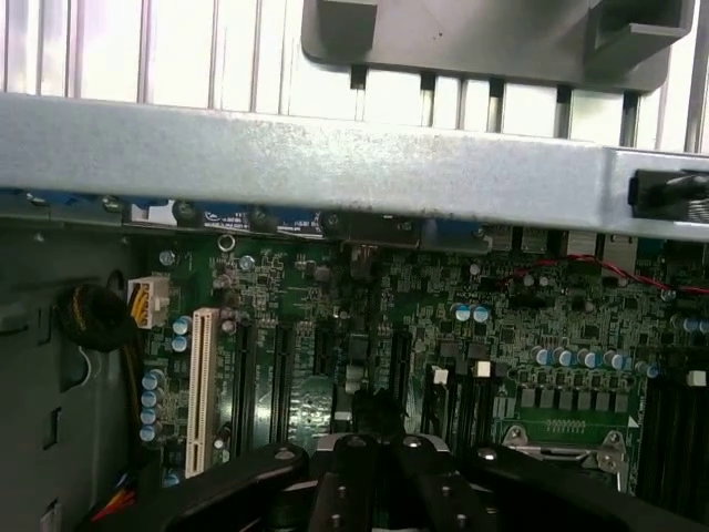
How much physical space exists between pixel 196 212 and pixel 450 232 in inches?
2.76

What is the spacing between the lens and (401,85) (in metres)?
0.247

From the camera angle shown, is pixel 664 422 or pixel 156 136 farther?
pixel 664 422

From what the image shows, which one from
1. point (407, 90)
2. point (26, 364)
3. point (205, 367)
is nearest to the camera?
point (26, 364)

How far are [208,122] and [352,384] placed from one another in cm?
17.6

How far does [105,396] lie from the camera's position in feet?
0.688

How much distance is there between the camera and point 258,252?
0.230 metres

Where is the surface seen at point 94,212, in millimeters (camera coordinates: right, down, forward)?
(-71, -16, 119)

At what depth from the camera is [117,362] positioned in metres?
0.220

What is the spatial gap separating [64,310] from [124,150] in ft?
0.391

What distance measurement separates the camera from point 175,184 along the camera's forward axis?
7.9cm

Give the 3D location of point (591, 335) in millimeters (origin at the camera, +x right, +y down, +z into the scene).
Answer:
(129, 35, 236)

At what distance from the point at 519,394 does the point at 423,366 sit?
0.055m

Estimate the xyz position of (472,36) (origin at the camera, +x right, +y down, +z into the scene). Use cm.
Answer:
(6.7, -13.2, 24.2)

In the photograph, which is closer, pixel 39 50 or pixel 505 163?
pixel 505 163

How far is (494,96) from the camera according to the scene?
252 mm

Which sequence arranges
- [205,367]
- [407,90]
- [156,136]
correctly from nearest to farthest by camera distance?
[156,136]
[205,367]
[407,90]

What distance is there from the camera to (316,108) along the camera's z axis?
24.6 centimetres

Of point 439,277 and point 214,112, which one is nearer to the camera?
point 214,112

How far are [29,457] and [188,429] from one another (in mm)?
72

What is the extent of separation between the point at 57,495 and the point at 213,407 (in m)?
0.074

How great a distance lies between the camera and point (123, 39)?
240 millimetres

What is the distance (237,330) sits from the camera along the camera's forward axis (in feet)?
0.748
